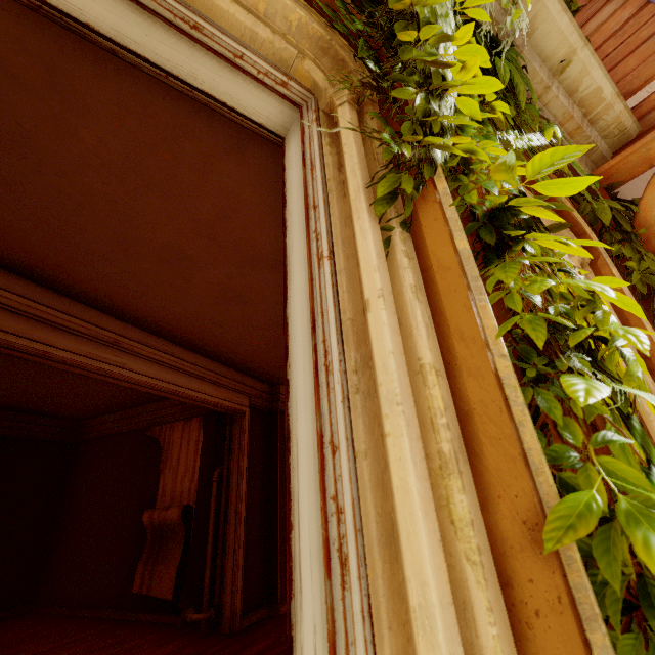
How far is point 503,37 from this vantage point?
7.31 ft

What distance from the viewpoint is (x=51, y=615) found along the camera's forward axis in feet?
20.7

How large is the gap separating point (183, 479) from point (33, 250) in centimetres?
496

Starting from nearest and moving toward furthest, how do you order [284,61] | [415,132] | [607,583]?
[607,583] < [415,132] < [284,61]

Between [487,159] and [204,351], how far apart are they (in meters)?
5.04

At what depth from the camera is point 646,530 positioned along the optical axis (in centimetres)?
55

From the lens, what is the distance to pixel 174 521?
5789 millimetres

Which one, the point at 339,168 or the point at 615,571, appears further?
the point at 339,168

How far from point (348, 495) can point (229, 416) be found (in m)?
6.07

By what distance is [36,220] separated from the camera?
2.80m

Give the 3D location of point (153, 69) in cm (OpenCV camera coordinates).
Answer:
(-72, -106, 134)

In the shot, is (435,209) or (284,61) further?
(284,61)

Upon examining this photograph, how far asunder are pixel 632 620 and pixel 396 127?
5.00 feet

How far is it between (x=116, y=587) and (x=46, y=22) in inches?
320

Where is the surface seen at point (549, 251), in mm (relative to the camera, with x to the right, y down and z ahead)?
(722, -249, 1067)

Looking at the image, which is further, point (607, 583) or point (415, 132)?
point (415, 132)

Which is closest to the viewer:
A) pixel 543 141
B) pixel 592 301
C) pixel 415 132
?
pixel 592 301

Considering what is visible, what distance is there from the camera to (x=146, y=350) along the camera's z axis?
452cm

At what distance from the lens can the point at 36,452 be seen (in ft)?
25.0

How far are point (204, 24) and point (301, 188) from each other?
71cm

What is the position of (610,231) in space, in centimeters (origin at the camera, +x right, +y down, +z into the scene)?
(235, -80, 272)

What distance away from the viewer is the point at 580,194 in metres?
2.96

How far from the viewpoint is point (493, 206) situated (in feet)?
3.68
